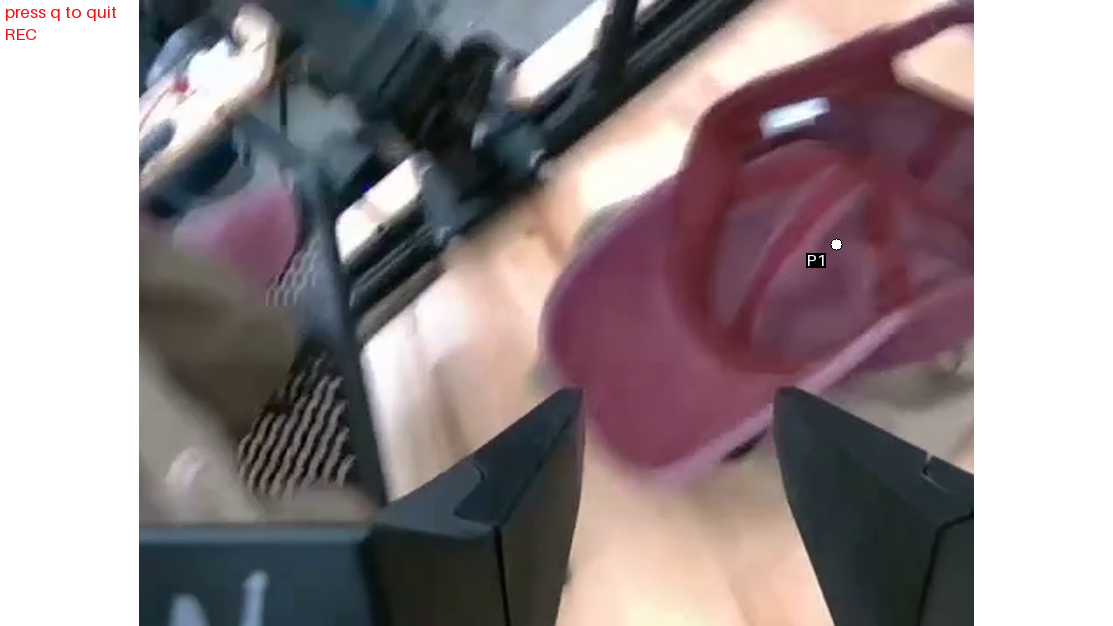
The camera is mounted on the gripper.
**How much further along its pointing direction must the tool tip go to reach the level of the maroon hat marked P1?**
Around 17.9 cm

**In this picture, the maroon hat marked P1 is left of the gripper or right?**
Right

